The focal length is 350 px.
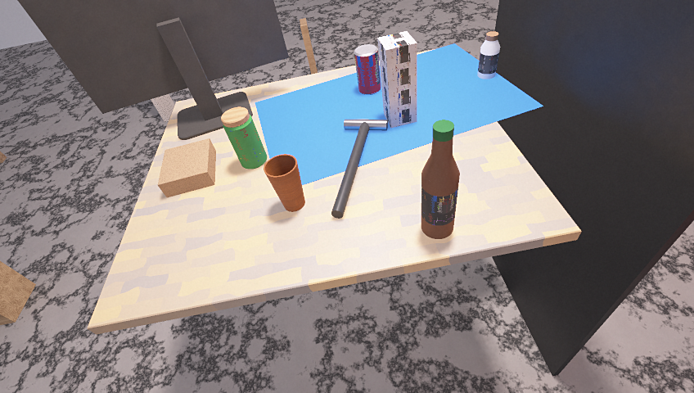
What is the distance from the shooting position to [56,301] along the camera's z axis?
176.9cm

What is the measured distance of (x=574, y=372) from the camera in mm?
1234

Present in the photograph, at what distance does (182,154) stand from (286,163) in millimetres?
330

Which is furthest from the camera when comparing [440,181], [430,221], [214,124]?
[214,124]

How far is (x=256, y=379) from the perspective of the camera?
137.3cm

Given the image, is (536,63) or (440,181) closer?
(440,181)

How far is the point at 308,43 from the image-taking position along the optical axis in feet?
7.903

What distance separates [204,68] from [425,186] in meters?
0.735

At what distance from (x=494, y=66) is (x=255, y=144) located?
676 millimetres

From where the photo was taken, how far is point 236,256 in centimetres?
69.2

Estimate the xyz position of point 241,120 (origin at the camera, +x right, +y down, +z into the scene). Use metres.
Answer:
(-0.230, -0.166, 0.775)

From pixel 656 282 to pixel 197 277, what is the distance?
66.69 inches

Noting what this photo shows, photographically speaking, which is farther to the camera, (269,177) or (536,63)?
(536,63)

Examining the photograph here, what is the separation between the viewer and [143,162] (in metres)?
2.494

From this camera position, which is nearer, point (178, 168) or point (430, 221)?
point (430, 221)

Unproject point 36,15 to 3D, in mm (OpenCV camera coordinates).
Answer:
(-684, -398, 781)

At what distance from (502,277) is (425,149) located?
947 mm

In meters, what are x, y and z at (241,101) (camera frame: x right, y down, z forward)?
(-0.327, -0.294, 1.092)

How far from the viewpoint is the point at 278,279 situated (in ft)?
2.106

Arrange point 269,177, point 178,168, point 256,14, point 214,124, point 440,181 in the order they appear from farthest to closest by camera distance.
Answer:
point 214,124
point 256,14
point 178,168
point 269,177
point 440,181

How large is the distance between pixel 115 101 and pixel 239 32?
38.0cm

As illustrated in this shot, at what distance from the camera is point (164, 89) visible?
0.972 m

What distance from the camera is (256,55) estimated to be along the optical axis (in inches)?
39.25
